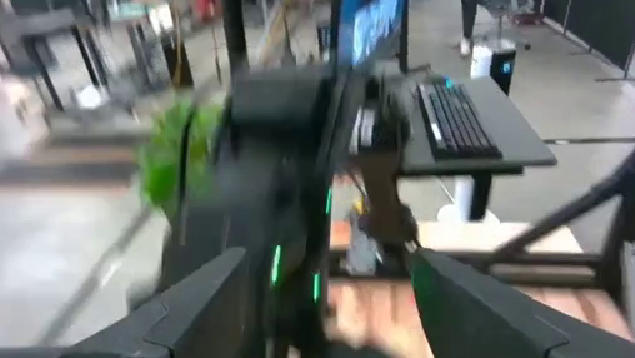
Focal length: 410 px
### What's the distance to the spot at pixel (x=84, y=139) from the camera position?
The camera is 370 cm from the spot at pixel (x=84, y=139).

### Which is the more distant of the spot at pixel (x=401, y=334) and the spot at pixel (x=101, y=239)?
The spot at pixel (x=101, y=239) is further.

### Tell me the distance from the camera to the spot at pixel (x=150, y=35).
The camera is 440 cm from the spot at pixel (x=150, y=35).

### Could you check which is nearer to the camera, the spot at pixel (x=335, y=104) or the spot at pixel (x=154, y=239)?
The spot at pixel (x=335, y=104).

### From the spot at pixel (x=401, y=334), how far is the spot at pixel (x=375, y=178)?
They're about 29 cm apart.

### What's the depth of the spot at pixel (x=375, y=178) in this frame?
Maybe 56 cm.

